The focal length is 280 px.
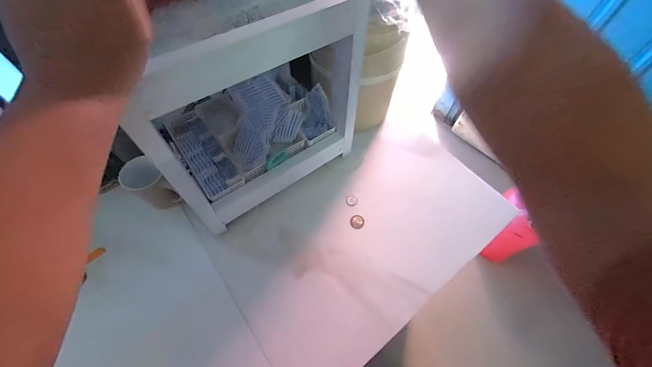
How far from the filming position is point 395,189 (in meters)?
0.58

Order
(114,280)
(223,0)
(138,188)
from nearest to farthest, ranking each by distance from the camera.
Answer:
(223,0), (114,280), (138,188)

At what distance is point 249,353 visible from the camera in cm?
55.8

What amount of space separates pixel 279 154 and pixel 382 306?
35.0 cm

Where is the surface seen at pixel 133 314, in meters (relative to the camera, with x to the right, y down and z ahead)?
(-0.336, 0.230, 0.483)

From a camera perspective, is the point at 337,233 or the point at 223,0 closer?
the point at 223,0

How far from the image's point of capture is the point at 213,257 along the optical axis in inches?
20.96

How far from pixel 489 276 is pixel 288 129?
0.52m

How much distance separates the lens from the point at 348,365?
18.10 inches

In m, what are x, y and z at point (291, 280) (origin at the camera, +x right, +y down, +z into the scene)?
(-0.066, 0.188, 0.535)

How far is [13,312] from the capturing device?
14.8cm

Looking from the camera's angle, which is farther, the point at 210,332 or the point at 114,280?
the point at 210,332

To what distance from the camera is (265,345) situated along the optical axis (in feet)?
1.55

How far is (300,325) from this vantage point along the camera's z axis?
0.50 meters

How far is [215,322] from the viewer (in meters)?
0.56

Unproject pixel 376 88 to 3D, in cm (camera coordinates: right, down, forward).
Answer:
(12.8, -24.1, 70.2)

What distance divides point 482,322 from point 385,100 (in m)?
0.57

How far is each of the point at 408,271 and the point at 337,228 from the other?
0.16m

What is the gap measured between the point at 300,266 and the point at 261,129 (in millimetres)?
297

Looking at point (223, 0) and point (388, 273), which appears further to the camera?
point (388, 273)

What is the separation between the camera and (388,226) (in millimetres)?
569

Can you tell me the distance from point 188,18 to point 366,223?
1.537 ft

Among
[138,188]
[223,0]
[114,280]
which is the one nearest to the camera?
[223,0]
